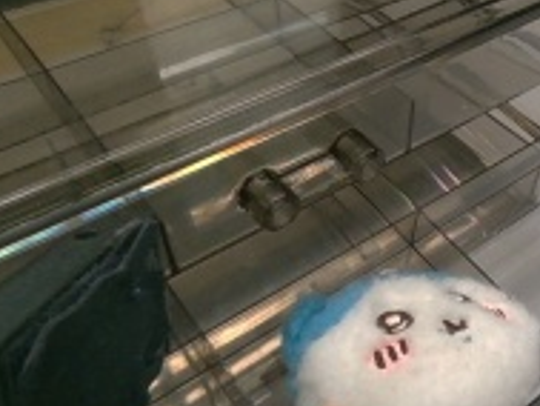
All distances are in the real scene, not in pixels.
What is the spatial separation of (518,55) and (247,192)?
0.090 metres

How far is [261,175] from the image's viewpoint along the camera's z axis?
14.5 centimetres

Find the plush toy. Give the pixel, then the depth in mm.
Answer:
(412, 370), 125 mm

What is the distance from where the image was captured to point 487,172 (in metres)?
0.201

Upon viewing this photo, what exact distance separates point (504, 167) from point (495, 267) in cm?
4.6

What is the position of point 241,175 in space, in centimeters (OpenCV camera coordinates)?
(-0.6, -0.6, 14.3)

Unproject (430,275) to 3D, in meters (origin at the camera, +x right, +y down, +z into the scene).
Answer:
(0.040, 0.018, 0.151)

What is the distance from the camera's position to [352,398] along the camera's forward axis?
0.125 metres

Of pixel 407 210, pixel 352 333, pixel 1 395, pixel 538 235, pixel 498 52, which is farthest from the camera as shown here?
pixel 538 235

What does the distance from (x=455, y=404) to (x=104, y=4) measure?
17.4 centimetres

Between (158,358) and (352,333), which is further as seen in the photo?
(352,333)

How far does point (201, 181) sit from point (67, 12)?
11.2 centimetres

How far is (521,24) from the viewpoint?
163 mm

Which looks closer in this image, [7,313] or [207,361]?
[7,313]

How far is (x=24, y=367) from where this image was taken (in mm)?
66

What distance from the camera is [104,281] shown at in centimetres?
8.0

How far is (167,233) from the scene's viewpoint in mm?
141

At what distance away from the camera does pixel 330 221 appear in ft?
0.609
